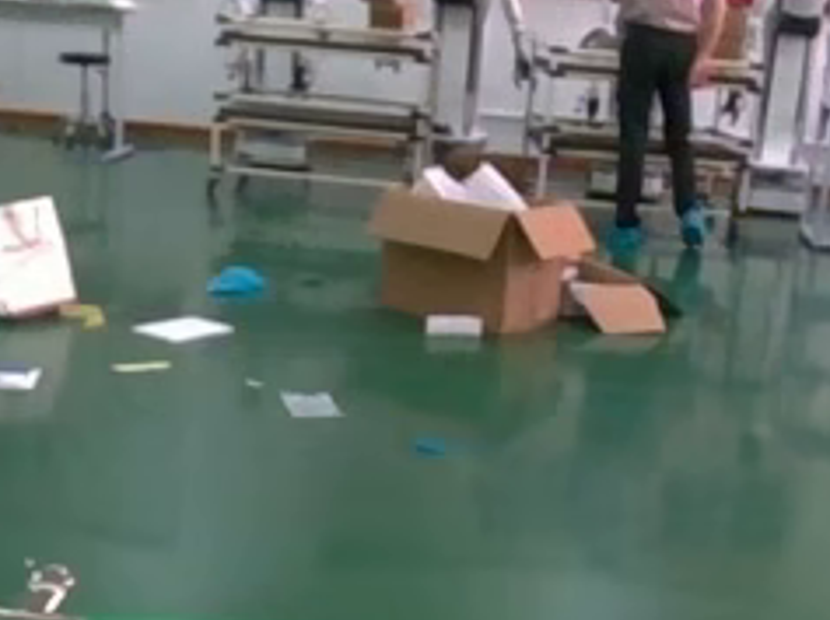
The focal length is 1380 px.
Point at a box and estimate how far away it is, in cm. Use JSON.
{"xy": [457, 257], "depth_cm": 438.7}
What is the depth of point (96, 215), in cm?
549.7
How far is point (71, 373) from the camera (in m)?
3.799
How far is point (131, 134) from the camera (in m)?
6.589
